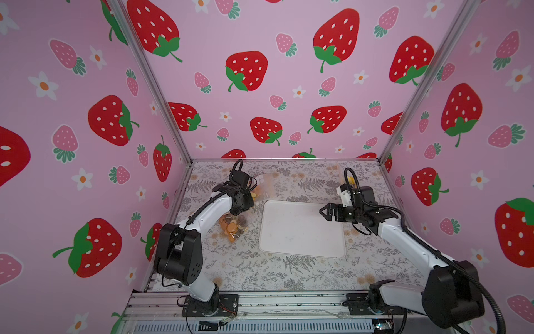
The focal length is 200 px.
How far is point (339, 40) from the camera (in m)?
0.791
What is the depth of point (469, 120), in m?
0.712
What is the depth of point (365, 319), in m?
0.726
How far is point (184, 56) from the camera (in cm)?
83.6
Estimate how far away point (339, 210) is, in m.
0.766
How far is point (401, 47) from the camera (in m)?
0.806
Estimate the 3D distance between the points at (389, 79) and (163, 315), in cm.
132.3
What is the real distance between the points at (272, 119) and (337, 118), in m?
0.342
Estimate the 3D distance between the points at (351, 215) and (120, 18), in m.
1.066
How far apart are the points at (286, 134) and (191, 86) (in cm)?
52.7
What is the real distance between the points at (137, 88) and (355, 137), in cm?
107.2
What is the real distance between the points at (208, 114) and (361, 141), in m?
0.865
